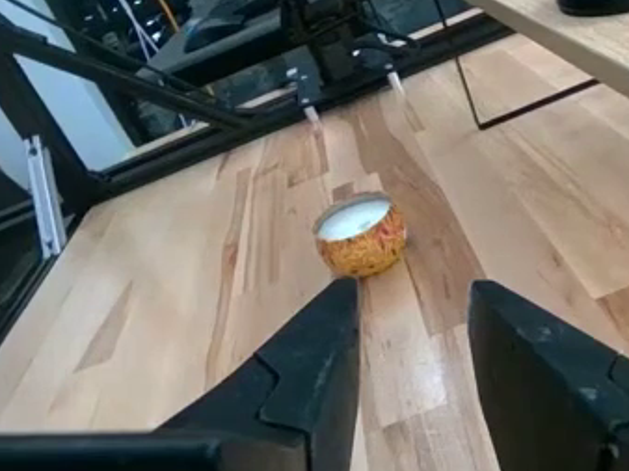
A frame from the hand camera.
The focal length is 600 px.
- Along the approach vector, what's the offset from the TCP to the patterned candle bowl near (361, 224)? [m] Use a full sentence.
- In the gripper's forward direction, the gap from the tips to the patterned candle bowl near (361, 224) measures 0.27 metres.
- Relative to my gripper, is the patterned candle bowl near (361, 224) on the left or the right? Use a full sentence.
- The side of the gripper that the patterned candle bowl near (361, 224) is on is the left.
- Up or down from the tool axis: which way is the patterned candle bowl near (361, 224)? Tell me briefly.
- Move the gripper down.
